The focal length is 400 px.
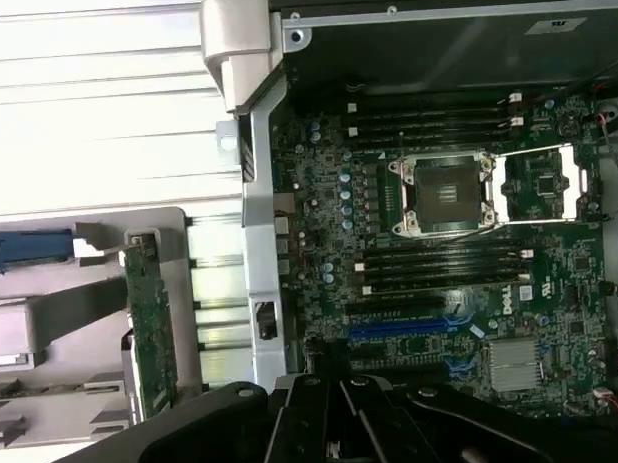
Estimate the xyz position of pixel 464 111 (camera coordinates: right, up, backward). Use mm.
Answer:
(138, 106, -350)

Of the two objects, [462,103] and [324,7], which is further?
[462,103]

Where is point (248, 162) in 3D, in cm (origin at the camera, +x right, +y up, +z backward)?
(-3.3, 3.8, -21.6)

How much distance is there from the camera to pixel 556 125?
35.2cm

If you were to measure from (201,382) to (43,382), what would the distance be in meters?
0.144

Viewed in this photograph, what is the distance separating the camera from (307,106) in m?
0.347

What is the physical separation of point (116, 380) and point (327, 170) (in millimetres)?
259

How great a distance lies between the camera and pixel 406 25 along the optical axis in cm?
21.1

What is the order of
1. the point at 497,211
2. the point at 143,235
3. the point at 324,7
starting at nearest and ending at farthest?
the point at 324,7 < the point at 143,235 < the point at 497,211

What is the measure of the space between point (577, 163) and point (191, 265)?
0.333 m

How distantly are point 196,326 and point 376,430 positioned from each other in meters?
0.313

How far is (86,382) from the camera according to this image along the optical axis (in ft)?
1.101

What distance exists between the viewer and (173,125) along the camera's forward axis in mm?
364

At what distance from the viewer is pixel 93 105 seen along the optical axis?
1.193 ft

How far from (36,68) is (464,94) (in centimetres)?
39.4

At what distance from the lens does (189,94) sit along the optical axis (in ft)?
1.192

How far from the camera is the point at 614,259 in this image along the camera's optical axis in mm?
372

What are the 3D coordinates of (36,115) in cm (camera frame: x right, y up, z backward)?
(-25.6, 10.9, -36.4)

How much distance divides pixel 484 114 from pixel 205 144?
25.3 centimetres

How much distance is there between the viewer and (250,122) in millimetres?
216

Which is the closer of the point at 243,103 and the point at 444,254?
the point at 243,103

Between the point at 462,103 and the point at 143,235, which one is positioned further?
the point at 462,103

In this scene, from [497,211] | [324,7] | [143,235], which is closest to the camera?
[324,7]
